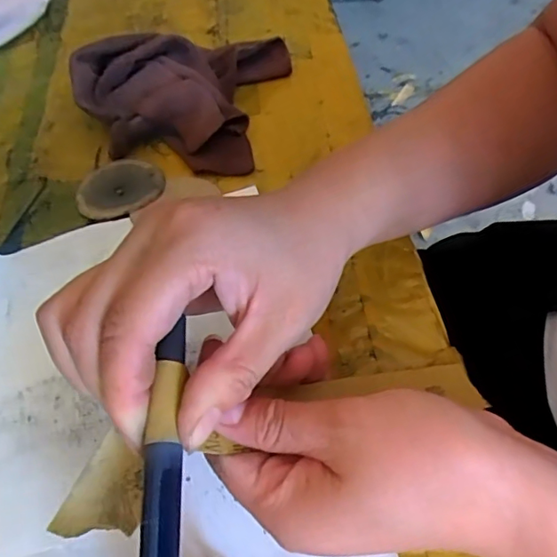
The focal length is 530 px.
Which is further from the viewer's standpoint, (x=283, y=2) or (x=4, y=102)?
(x=283, y=2)

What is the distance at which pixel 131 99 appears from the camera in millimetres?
385

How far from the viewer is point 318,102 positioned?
1.349 feet

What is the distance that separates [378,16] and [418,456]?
170.3 cm

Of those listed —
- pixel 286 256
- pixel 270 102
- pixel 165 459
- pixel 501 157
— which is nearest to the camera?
pixel 165 459

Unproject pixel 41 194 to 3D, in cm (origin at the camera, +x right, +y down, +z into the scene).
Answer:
(-16.4, -5.8, 37.4)

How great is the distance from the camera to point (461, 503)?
166 mm

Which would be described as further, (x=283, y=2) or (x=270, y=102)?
(x=283, y=2)

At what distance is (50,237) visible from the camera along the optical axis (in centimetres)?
34.5

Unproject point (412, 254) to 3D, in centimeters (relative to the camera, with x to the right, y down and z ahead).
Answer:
(8.2, -1.5, 32.4)

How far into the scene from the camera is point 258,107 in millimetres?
412

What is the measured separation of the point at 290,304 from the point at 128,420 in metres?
0.070

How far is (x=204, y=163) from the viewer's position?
1.211 feet

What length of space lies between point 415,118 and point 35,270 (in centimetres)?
24.2

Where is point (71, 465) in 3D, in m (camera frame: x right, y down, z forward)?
(-0.101, 0.091, 0.262)

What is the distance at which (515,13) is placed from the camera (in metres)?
1.622

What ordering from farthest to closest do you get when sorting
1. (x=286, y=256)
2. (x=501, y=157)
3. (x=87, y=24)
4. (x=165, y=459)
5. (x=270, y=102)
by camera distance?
(x=87, y=24), (x=270, y=102), (x=501, y=157), (x=286, y=256), (x=165, y=459)

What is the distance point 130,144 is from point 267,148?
9.8 cm

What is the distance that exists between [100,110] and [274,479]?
0.292m

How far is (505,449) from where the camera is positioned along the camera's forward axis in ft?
0.565

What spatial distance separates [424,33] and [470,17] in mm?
161

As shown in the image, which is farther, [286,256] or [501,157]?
[501,157]

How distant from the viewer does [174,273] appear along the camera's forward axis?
17.5 cm
